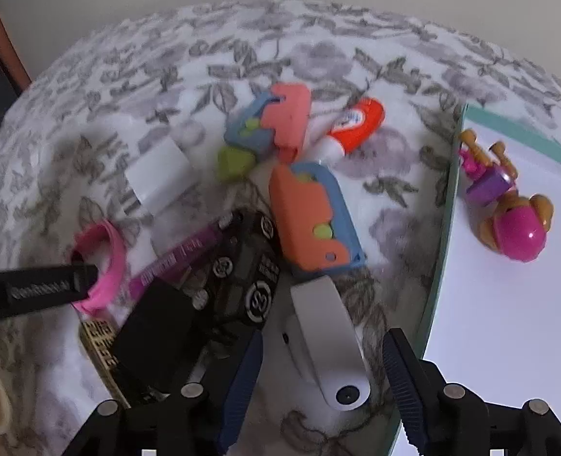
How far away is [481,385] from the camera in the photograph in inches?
4.58

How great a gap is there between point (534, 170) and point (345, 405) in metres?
0.227

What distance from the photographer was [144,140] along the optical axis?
0.244 m

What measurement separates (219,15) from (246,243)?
1.363 feet

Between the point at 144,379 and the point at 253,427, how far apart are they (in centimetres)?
6.1

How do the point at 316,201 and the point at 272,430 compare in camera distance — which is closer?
the point at 272,430

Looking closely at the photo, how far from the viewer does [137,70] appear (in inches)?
12.70

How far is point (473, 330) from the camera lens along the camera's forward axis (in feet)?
0.432

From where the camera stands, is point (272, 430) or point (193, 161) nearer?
point (272, 430)

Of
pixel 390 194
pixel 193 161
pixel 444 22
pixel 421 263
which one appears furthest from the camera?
pixel 444 22

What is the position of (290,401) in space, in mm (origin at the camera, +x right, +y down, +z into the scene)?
(3, 89, 134)

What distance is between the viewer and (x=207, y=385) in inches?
3.10

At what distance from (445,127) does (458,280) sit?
130mm

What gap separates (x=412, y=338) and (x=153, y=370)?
5.30 inches

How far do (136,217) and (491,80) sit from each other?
1.188ft

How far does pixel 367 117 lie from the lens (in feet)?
0.630

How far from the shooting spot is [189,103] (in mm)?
256

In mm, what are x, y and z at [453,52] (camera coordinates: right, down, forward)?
(189, -211, 259)

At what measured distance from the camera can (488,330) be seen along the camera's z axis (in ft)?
0.425

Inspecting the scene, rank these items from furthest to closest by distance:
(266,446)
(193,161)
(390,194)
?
1. (193,161)
2. (390,194)
3. (266,446)

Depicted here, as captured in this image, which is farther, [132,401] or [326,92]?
[326,92]

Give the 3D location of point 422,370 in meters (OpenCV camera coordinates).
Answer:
(0.043, 0.044, 0.078)

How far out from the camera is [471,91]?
22.3cm
